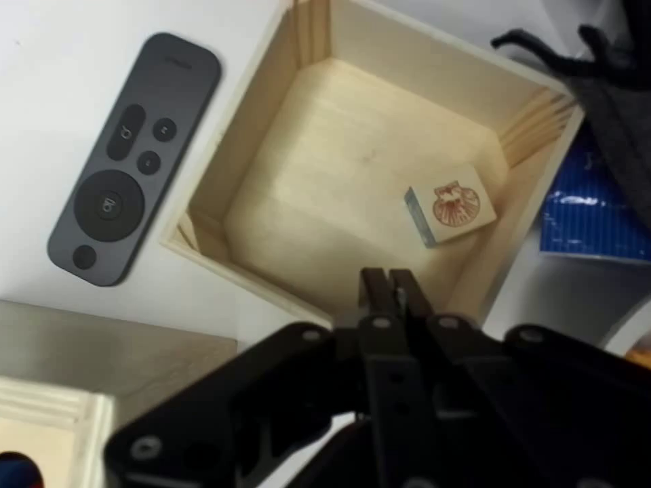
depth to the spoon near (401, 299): 15 centimetres.
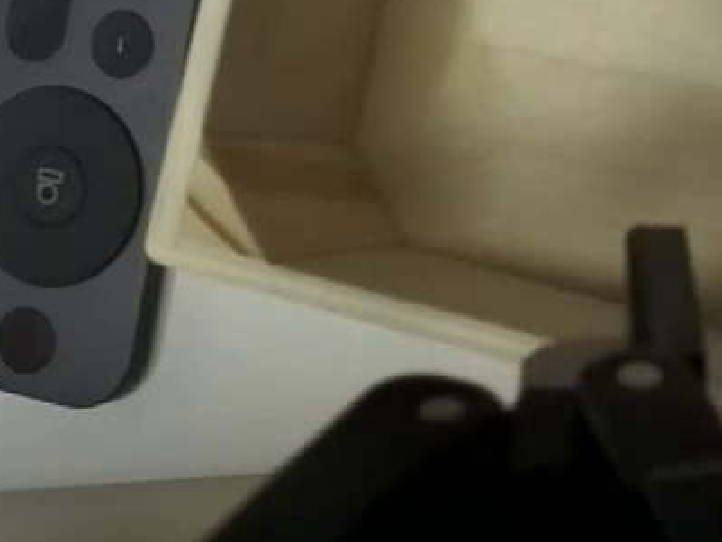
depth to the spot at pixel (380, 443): 12 centimetres.
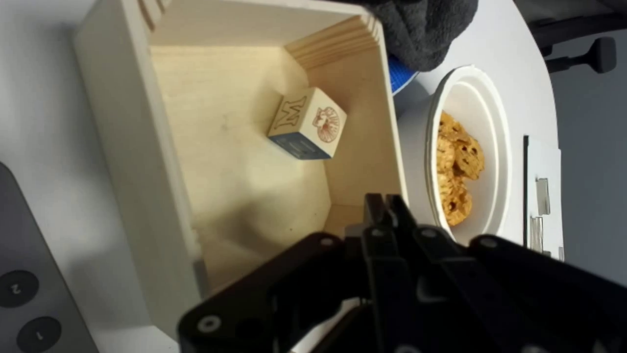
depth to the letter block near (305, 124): 19 centimetres.
